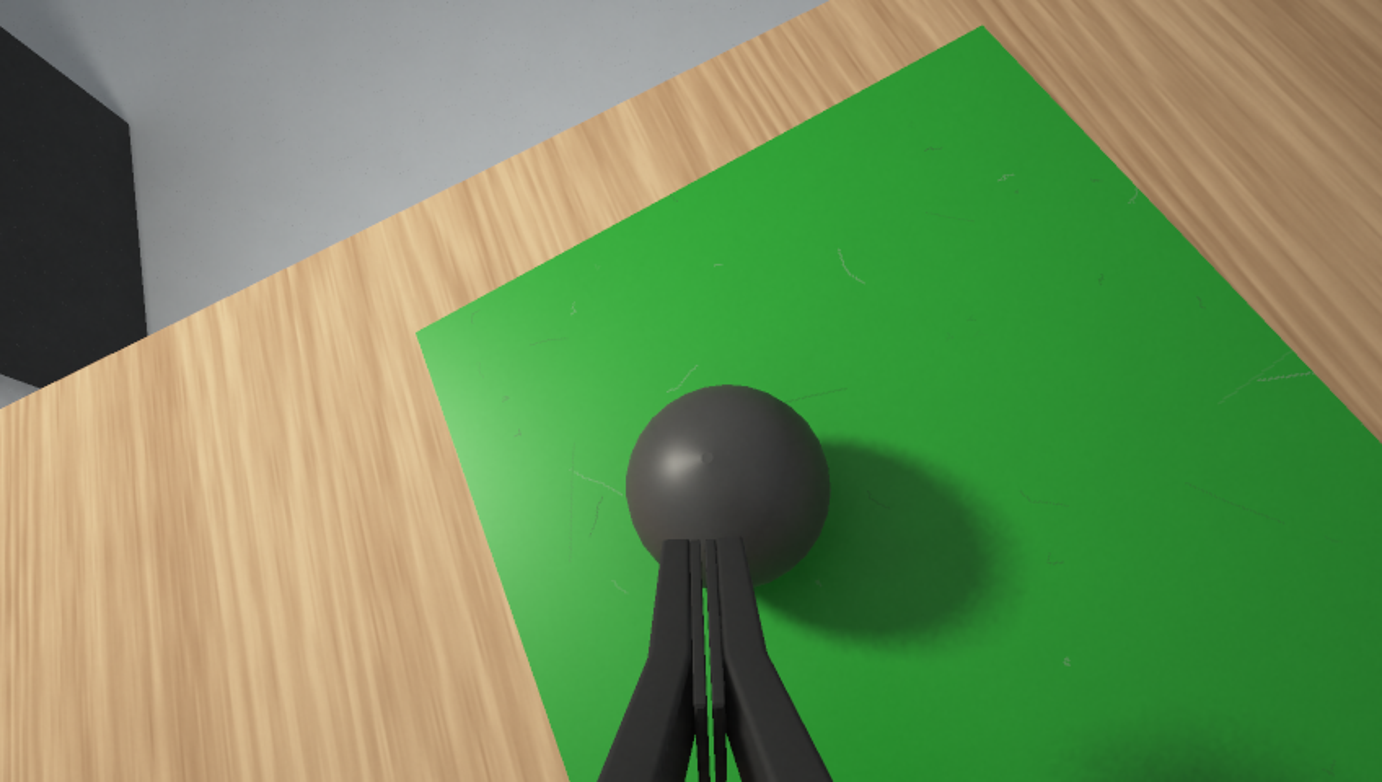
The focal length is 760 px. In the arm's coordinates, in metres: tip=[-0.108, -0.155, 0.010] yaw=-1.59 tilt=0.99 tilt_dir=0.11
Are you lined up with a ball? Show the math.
Ball: pixel (730, 478)
Spot straight below the gripper: (762, 617)
Error right in the picture ~ 0.001 m
Error up in the picture ~ 0.027 m
Picture right, in the arm's axes = (cos(yaw), sin(yaw)) = (cos(-1.59), sin(-1.59)) = (-0.019, -1.000)
Picture up, in the arm's axes = (-sin(yaw), cos(yaw)) = (1.000, -0.019)
Move = error right * picture right + error up * picture up = 0.001 * (-0.019, -1.000) + 0.027 * (1.000, -0.019) = (0.027, -0.002) m
Goal = tip + move = (-0.108, -0.155) + (0.027, -0.002) = (-0.081, -0.157) m
Length of the move = sqrt(0.027**2 + (-0.002)**2) = 0.027 m
Lined up (within 0.02 m)? 0.027 >= 0.02, so no
